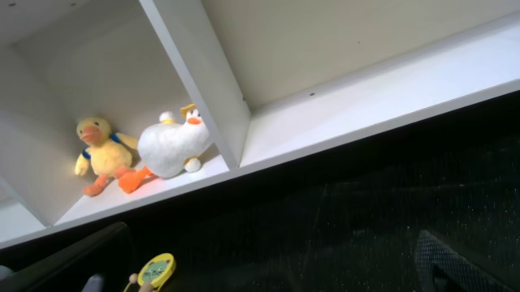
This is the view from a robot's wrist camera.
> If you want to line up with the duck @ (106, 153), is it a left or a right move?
left
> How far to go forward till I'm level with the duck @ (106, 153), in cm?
approximately 31.0cm
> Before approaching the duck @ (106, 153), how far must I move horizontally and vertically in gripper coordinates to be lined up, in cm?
left by 26.3cm / down by 14.5cm
